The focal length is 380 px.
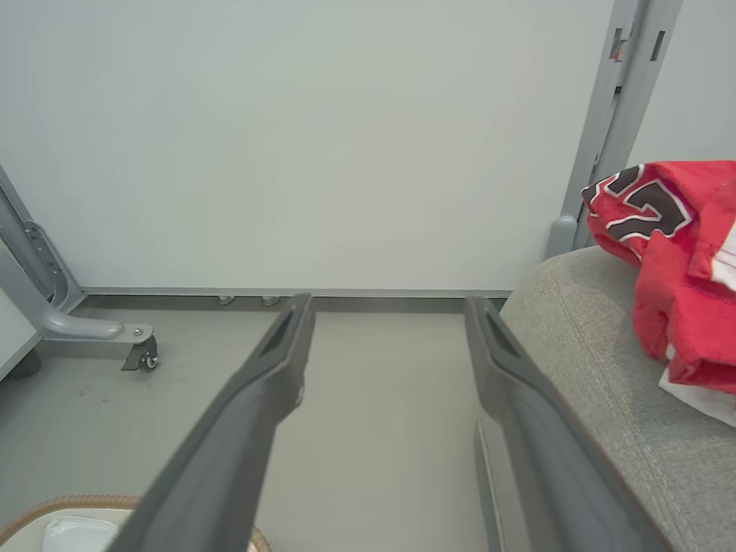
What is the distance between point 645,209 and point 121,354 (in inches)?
34.09

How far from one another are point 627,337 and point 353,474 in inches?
16.29

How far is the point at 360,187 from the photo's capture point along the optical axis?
613mm

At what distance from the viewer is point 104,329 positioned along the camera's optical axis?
2.238ft

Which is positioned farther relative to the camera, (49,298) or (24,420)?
(49,298)

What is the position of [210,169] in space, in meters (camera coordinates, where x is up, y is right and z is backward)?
(0.174, -0.256, -0.614)

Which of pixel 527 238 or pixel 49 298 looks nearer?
pixel 527 238

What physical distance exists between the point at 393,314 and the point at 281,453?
1.130 ft

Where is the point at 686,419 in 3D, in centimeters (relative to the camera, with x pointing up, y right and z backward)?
(-8.3, 18.4, -20.8)

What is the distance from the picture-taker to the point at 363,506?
0.498m

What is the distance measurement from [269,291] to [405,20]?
0.522 metres

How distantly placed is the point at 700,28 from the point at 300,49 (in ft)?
1.690

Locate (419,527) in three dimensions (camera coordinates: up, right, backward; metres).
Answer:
(-0.320, 0.066, -0.473)

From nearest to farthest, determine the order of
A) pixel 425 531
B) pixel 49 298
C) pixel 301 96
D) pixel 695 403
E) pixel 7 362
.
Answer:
pixel 695 403
pixel 425 531
pixel 301 96
pixel 7 362
pixel 49 298

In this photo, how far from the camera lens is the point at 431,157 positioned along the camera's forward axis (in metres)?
0.574

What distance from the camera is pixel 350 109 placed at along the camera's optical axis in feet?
1.780

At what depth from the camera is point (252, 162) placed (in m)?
0.603

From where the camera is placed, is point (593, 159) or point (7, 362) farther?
point (7, 362)

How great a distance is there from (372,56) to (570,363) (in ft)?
1.468

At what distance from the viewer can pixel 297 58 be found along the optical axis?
507 millimetres

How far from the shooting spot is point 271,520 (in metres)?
0.492

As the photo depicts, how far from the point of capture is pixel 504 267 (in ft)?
2.246

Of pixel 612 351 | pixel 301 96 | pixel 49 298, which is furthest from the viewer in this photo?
pixel 49 298
